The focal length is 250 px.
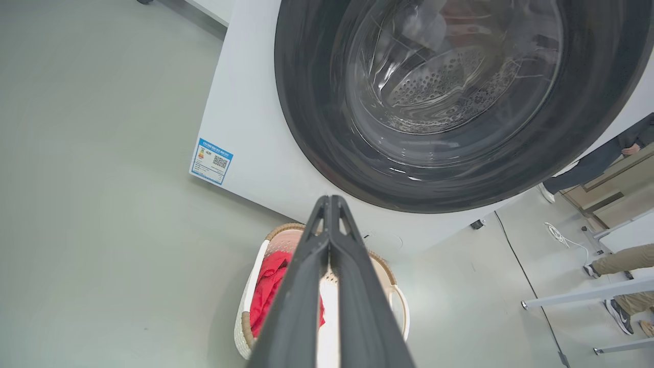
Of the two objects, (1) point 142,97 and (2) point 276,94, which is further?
(1) point 142,97

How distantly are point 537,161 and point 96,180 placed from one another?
2.532 ft

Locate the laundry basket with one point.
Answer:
(254, 279)

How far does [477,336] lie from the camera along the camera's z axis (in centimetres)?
86.0

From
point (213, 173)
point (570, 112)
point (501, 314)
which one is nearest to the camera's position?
point (570, 112)

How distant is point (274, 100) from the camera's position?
0.411m

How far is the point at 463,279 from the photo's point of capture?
1.012 meters

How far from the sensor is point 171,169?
1.778 ft

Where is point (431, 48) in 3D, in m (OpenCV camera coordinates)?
(0.155, -0.219, 0.368)

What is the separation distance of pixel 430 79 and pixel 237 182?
433mm

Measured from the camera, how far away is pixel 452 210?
1.604ft

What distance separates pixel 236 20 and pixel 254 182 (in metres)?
0.304

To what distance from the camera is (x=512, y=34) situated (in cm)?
32.7

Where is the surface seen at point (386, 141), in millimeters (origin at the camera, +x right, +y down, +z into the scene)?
(104, -96, 447)

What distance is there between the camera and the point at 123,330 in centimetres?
35.1

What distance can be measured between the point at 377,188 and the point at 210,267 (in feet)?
1.167

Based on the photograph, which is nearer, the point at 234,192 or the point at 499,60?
the point at 499,60

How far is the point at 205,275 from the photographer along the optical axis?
465 mm
